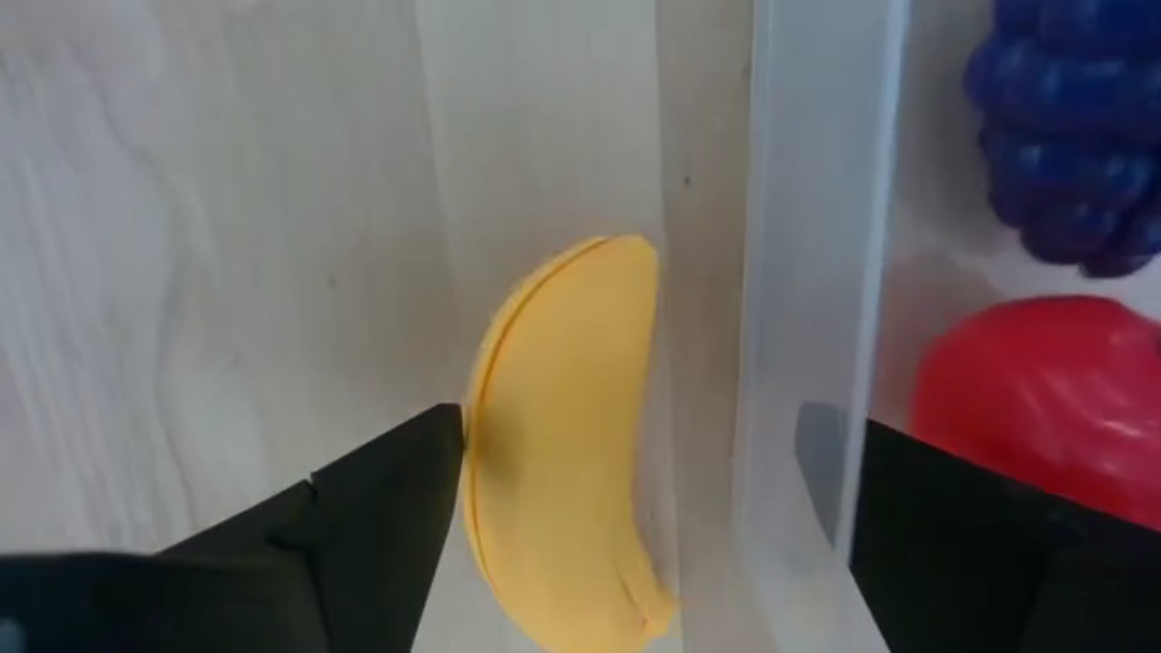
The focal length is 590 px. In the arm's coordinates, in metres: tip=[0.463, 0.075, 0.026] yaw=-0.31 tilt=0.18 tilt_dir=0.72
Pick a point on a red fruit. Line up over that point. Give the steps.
Red fruit: pixel (1038, 392)
Spot straight below the gripper: (627, 409)
Gap right in the image ~ 0.067 m
Gap up in the image ~ 0.010 m
Image right, in the arm's axes = (cos(yaw), sin(yaw)) = (cos(-0.31), sin(-0.31)) = (0.952, -0.305)
Image up, in the arm's axes = (-sin(yaw), cos(yaw)) = (0.305, 0.952)
Move = gap right * image right + gap up * image up = 0.067 * (0.952, -0.305) + 0.010 * (0.305, 0.952) = (0.067, -0.011) m
Goal = tip + move = (0.463, 0.075) + (0.067, -0.011) = (0.530, 0.064) m
Distance to move = sqrt(0.067**2 + (-0.011)**2) = 0.068 m
Lined up to begin with (within 0.02 m)? 0.068 >= 0.02, so no
